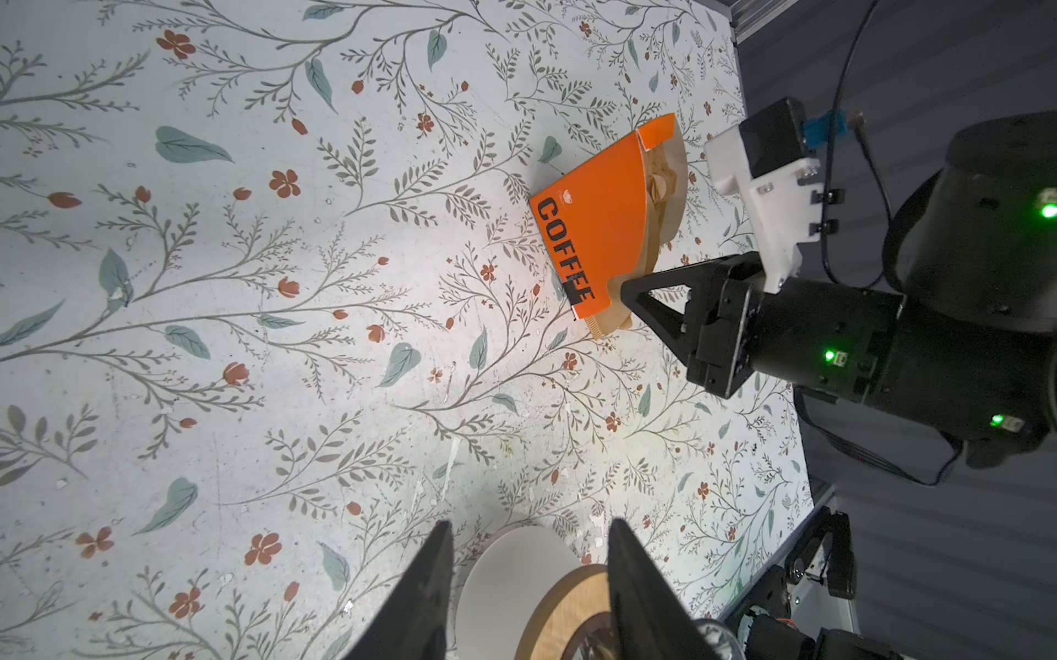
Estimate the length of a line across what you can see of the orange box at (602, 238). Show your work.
Physical size ~ 11.5 cm
Edge pixels: (552, 261), (685, 203)
Apparent size = sqrt((685 - 552)**2 + (261 - 203)**2) = 145 px
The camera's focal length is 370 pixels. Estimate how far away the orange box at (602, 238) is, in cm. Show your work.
Distance from the camera = focal length * physical size / apparent size = 370 * 11.5 / 145 = 29.3 cm
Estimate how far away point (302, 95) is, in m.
0.237
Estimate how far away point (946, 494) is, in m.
0.507
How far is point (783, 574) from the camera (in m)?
0.493
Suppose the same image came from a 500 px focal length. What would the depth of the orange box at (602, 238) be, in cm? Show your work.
Distance from the camera = focal length * physical size / apparent size = 500 * 11.5 / 145 = 39.7 cm
